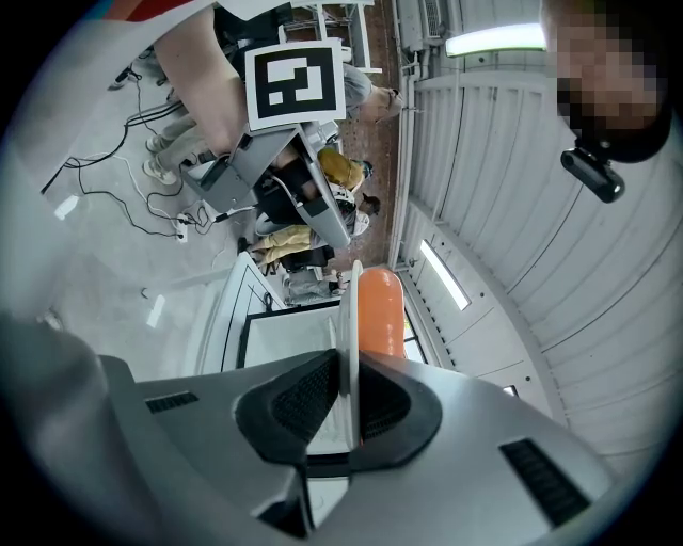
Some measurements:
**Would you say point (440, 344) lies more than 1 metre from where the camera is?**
Yes

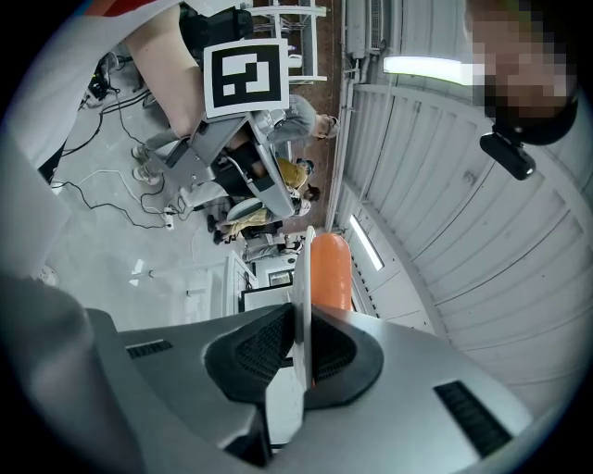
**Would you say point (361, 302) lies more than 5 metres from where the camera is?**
No

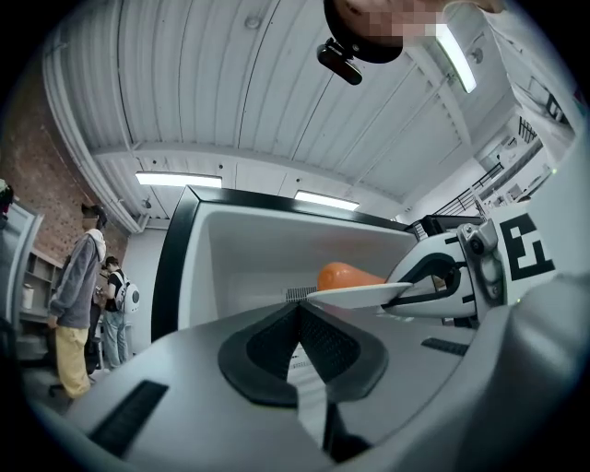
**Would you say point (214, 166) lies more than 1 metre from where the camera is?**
Yes

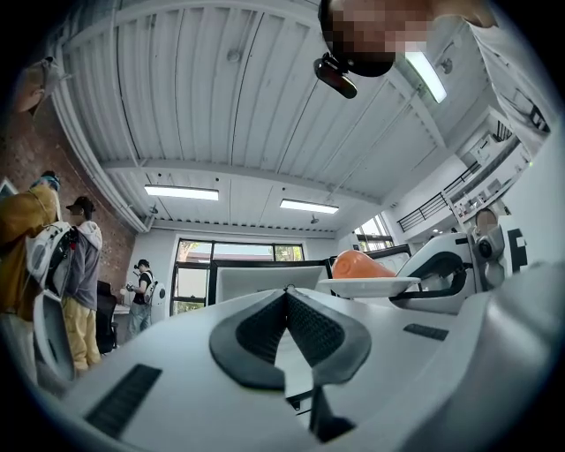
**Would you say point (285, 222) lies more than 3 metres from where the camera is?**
Yes

